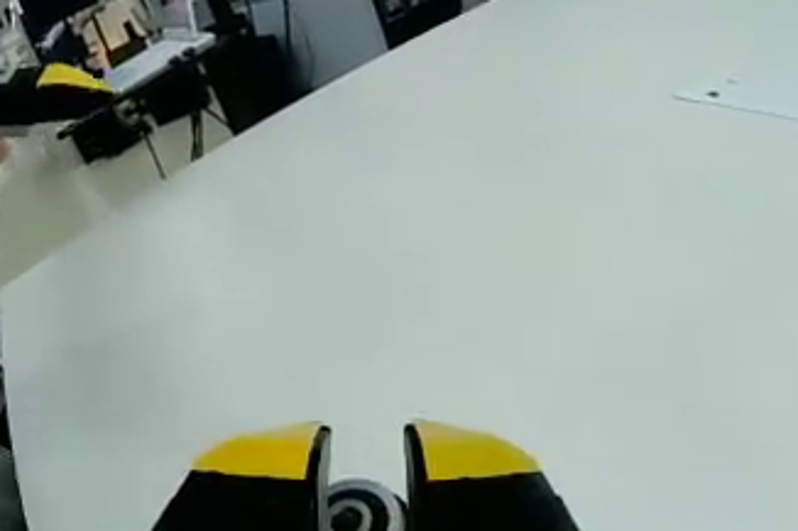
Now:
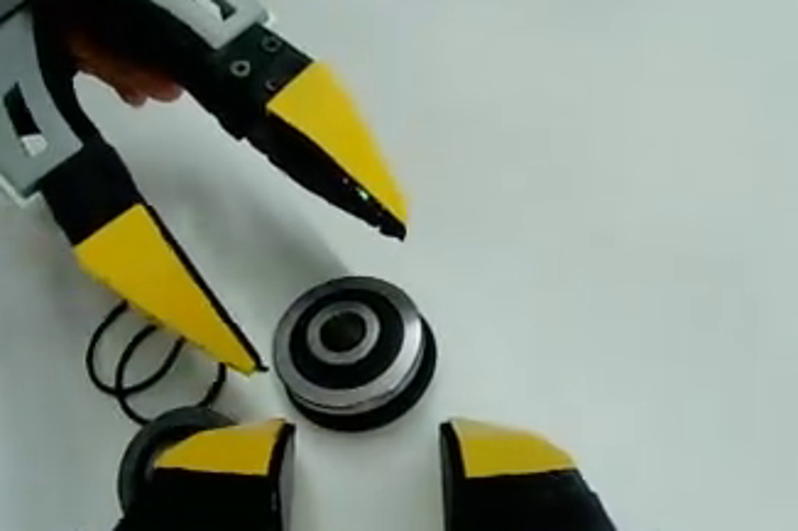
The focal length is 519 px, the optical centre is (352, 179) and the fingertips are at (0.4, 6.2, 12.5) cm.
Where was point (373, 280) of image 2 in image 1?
[362, 482]
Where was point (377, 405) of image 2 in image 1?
out of view
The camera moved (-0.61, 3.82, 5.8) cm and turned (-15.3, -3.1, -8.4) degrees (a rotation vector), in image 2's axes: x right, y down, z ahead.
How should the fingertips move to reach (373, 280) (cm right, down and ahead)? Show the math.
In image 1: (362, 482)
Lens distortion: too large to triangulate
Estimated depth ≈ 14.3 cm
Right of the camera = (x - centre x) * depth / focal length = (373 - 352) * 14.3 / 519 = 0.6 cm
Down from the camera = (y - centre y) * depth / focal length = (280 - 179) * 14.3 / 519 = 2.8 cm
Offset = (right, down, depth) - fingertips = (0.6, 2.8, 14.3) - (0.4, 6.2, 12.5) = (0.2, -3.4, 1.8) cm
Is that point where the fingertips would close? no
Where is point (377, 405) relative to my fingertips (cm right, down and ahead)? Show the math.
In image 1: out of view, so can't triangulate
Estimated depth ≈ 12.0 cm
Right of the camera ≈ 0.6 cm
Down from the camera ≈ 5.6 cm
Offset = (right, down, depth) - fingertips = (0.6, 5.6, 12.0) - (0.4, 6.2, 12.5) = (0.2, -0.6, -0.5) cm
Is that point where the fingertips would close? yes
